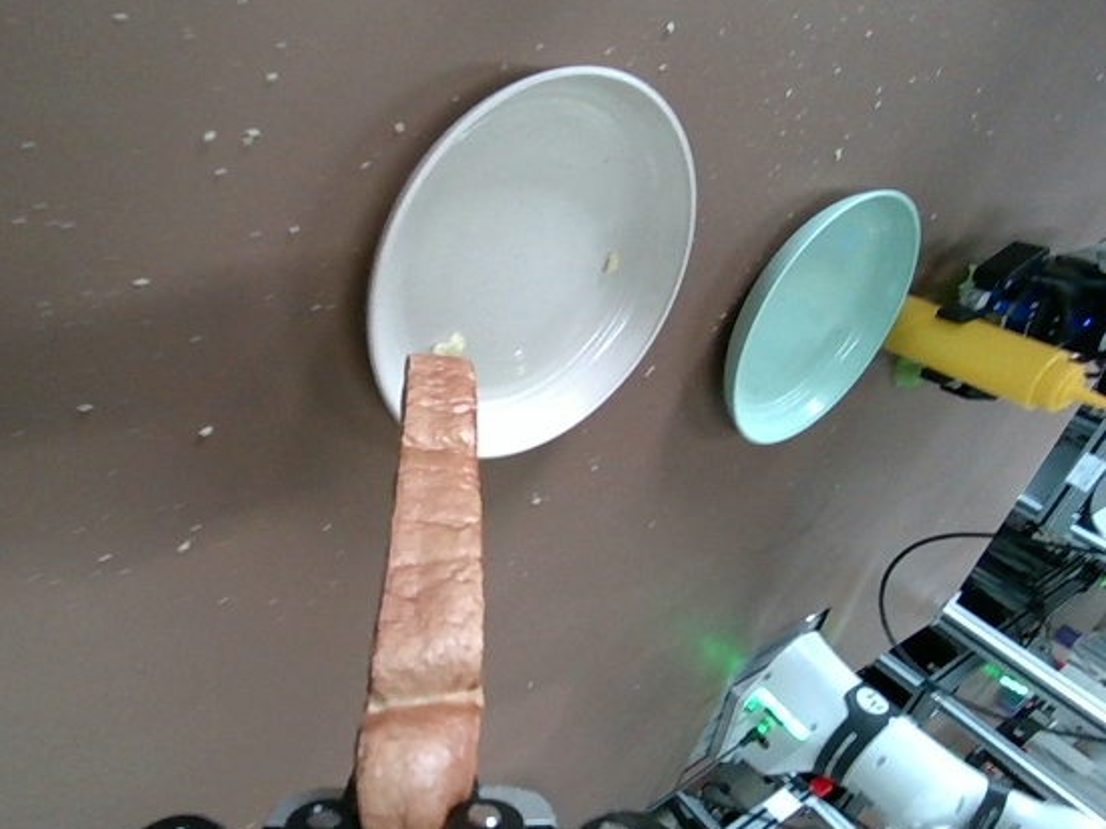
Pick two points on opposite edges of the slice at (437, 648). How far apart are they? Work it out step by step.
Real size ≈ 1.9 cm
Edge pixels: (372, 641), (484, 653)
Size in pixels = √((484 - 372)² + (653 - 641)²) = 113 px
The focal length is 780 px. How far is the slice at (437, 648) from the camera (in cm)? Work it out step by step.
Depth = focal length · real size / size in pixels = 780 · 1.9 / 113 = 13.1 cm
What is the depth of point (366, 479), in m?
0.423
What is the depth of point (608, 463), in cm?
55.3
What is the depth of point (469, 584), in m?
0.140
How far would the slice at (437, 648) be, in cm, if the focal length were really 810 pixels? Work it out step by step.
Depth = focal length · real size / size in pixels = 810 · 1.9 / 113 = 13.6 cm
